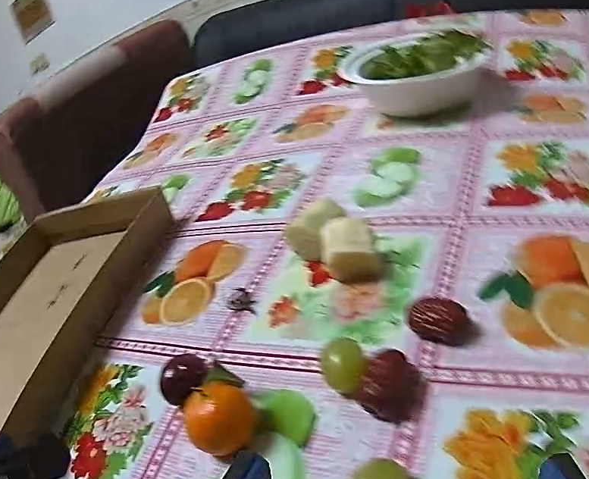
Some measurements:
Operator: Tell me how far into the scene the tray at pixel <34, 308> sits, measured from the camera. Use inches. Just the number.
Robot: 15.4
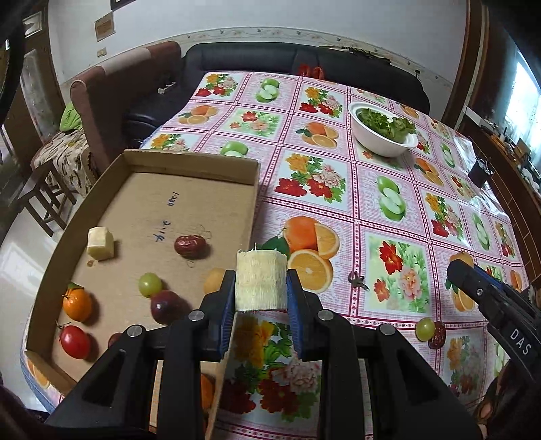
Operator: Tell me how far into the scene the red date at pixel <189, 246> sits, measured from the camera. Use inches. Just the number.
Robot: 7.3
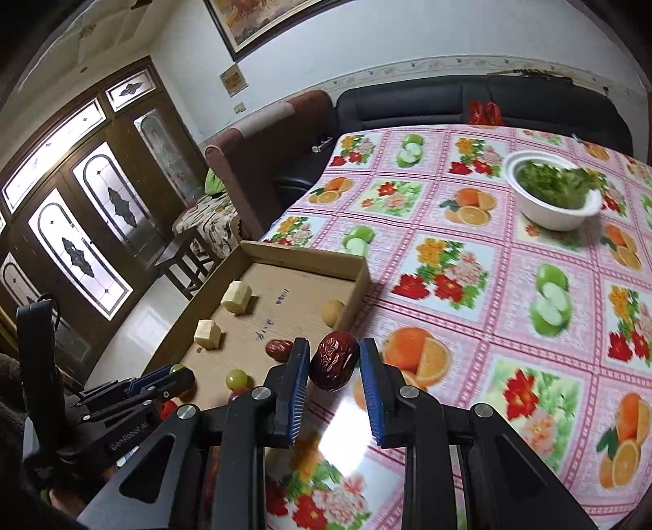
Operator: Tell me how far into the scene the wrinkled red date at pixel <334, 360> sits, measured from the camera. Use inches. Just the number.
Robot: 4.5
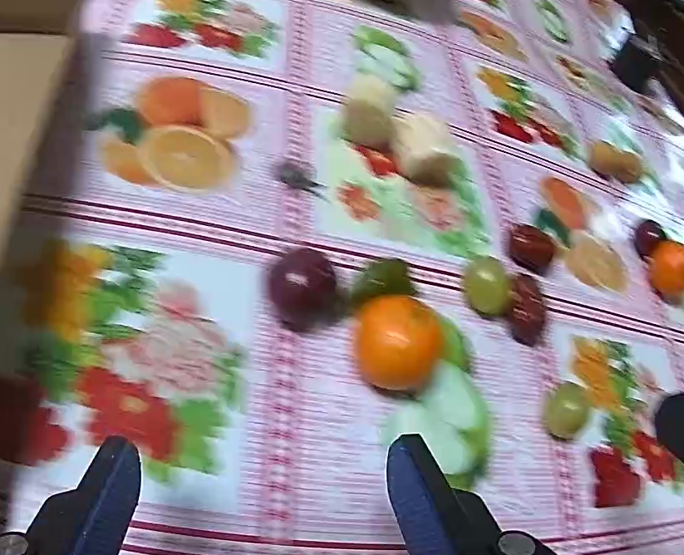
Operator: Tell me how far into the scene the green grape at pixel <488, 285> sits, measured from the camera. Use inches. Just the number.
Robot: 8.7
